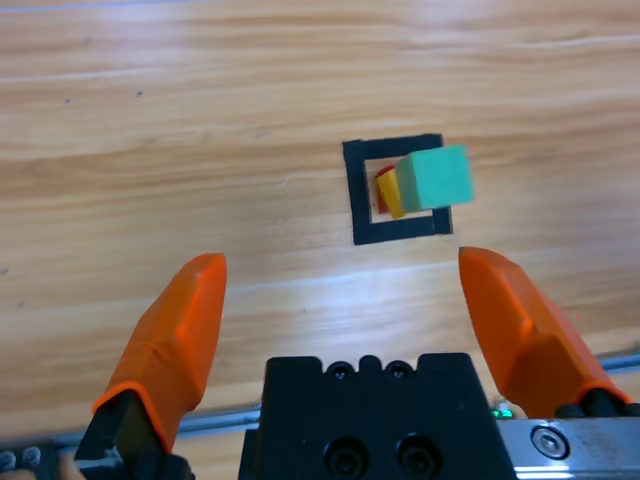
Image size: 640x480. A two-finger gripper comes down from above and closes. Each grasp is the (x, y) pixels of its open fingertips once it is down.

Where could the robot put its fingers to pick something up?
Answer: [[404, 143], [450, 222]]

